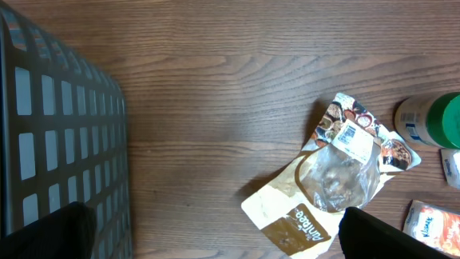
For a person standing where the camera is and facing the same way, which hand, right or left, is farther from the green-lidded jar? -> left
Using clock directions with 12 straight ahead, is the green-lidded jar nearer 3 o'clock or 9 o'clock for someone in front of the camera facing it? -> 9 o'clock
